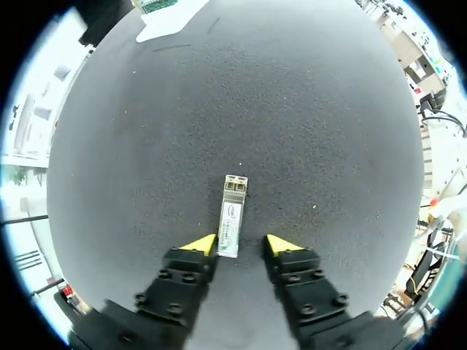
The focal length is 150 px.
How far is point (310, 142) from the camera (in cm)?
10.3
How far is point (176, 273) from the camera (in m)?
0.07
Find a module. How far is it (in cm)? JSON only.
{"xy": [232, 216], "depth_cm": 9.5}
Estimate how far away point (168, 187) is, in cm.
10.4
